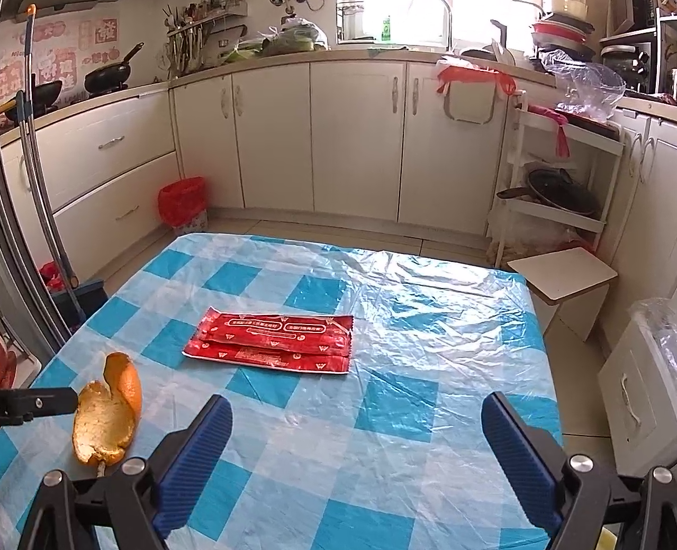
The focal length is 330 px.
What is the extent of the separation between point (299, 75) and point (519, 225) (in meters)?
0.994

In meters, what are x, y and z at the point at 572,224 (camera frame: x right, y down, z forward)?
(0.747, -0.185, 0.845)

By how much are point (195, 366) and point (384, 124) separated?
1.127 m

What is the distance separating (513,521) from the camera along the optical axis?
0.449ft

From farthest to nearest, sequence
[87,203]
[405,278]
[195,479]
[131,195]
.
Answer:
[131,195] → [87,203] → [405,278] → [195,479]

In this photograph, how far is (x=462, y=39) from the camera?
116.9cm

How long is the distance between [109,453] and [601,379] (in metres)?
0.922

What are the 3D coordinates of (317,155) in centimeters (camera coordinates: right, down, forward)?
(-9.1, -49.6, 129.1)

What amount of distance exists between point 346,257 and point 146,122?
1.413 m

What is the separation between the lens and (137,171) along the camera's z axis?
1.240 m

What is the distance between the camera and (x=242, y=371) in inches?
10.23

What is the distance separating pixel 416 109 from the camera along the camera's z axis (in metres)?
1.065

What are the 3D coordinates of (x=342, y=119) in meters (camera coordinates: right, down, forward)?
(0.010, -0.610, 1.177)

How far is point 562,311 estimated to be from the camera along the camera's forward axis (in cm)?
90.3

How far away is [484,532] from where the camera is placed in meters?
0.135

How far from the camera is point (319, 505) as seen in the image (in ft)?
0.536

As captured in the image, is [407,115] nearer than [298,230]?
Yes

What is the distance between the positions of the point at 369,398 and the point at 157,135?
1608 millimetres

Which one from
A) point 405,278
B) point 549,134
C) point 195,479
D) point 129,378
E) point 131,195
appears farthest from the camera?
point 131,195

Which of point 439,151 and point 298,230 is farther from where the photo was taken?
point 298,230

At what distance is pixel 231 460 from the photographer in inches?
7.48

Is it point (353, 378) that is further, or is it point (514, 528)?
point (353, 378)

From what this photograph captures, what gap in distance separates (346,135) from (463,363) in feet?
3.741
